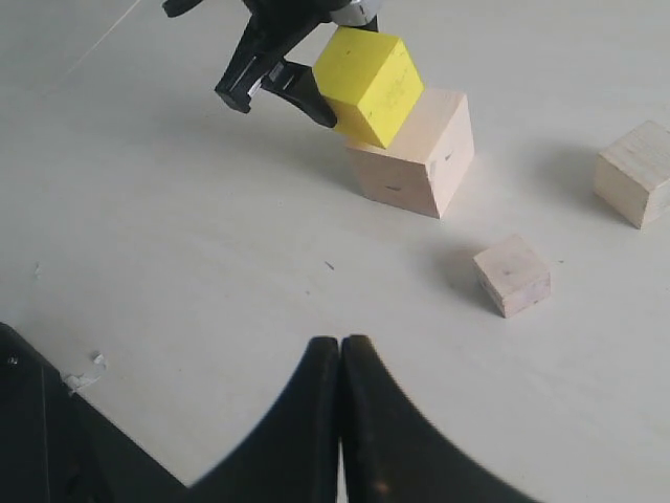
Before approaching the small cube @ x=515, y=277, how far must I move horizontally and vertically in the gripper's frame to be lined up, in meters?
right: 0.134m; down: 0.089m

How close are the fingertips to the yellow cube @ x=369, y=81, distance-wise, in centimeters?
28.8cm

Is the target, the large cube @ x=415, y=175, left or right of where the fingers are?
right

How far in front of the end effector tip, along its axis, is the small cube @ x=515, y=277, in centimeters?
24.0cm

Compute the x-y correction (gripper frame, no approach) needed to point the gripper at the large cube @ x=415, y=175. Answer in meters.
right: 0.071m; down: 0.033m

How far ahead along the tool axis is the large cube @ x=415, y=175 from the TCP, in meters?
0.320m

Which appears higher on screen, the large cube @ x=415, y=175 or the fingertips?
the large cube @ x=415, y=175

